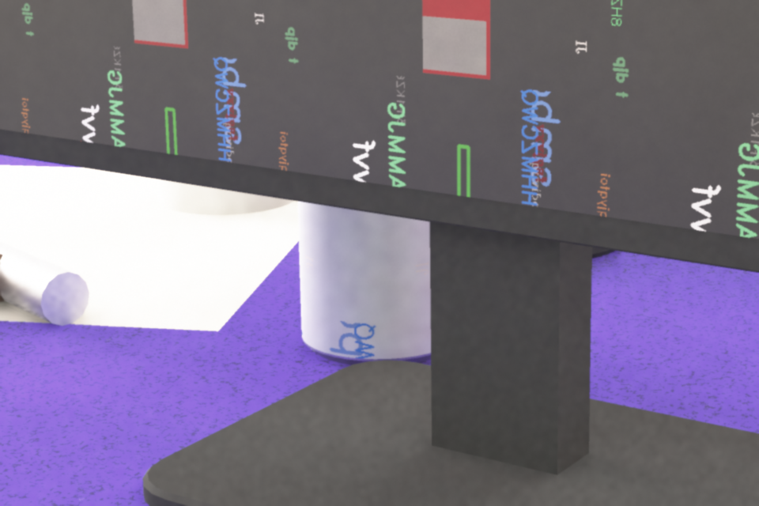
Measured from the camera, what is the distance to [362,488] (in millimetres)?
659

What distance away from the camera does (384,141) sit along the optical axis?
0.663 meters

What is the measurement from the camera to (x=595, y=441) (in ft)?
2.290

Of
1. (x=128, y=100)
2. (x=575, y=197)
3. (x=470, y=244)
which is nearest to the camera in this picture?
(x=575, y=197)

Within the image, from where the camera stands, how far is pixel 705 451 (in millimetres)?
686

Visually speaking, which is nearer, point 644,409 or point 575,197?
point 575,197

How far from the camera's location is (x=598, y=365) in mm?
811

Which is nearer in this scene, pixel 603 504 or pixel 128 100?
pixel 603 504

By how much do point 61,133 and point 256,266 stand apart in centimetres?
23.4

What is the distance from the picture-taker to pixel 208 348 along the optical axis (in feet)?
2.768

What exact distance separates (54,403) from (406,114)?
0.738 ft

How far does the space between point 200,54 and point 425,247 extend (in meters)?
0.154

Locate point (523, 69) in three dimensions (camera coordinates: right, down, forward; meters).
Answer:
(0.050, -0.063, 0.622)

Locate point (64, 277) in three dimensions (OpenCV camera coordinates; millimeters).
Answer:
(-153, 12, 874)

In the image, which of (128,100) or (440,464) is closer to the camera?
(440,464)

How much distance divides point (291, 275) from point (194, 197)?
0.478ft

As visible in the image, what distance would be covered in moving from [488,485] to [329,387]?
0.123 m

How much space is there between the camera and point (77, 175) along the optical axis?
118.4 cm

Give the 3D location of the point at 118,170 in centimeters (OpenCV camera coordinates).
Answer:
(-10.7, -3.4, 74.2)

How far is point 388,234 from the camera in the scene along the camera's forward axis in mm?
794

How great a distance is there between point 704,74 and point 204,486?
0.772 ft

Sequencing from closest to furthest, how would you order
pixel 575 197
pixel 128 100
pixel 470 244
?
pixel 575 197, pixel 470 244, pixel 128 100

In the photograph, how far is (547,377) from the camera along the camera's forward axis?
2.163 ft
